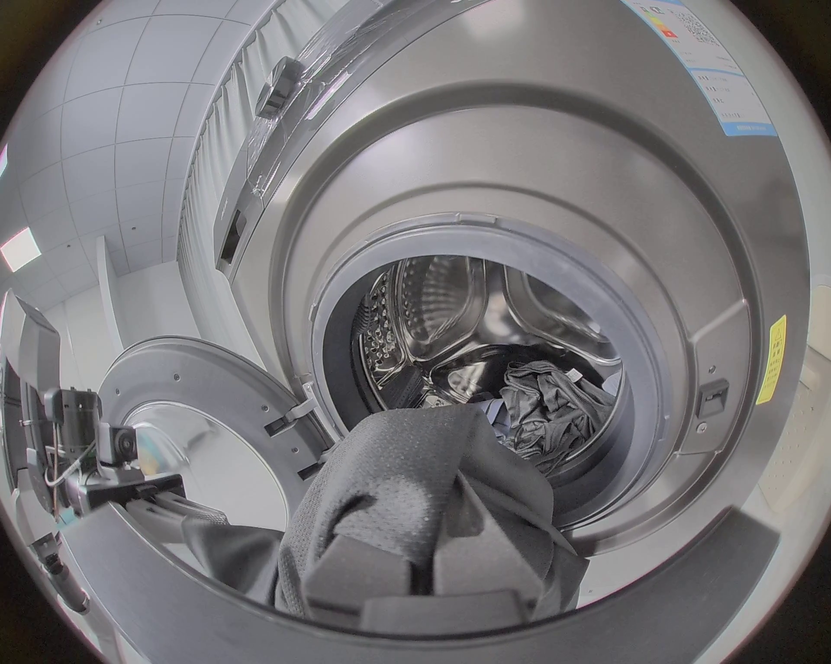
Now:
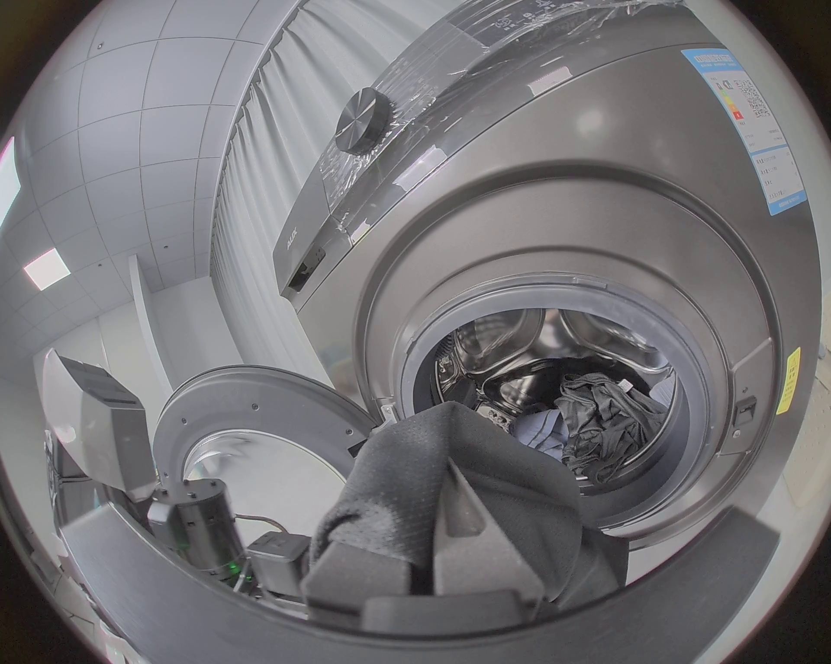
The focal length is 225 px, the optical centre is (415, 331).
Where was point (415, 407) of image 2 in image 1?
[330, 384]
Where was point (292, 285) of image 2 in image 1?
[224, 257]
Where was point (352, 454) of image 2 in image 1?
[269, 432]
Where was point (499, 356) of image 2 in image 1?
[446, 342]
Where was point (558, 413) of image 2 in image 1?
[502, 402]
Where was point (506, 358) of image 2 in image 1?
[453, 344]
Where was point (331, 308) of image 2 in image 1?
[253, 277]
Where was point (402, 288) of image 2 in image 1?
[305, 248]
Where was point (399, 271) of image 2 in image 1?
[301, 230]
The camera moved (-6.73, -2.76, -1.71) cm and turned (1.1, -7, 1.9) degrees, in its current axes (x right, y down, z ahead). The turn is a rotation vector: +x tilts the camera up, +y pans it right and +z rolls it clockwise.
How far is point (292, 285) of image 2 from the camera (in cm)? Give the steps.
In image 1: (224, 257)
Lens distortion: too large to triangulate
Estimated depth ≈ 32.2 cm
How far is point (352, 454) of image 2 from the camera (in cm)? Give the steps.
In image 1: (269, 432)
Lens distortion: too large to triangulate
Estimated depth ≈ 27.9 cm
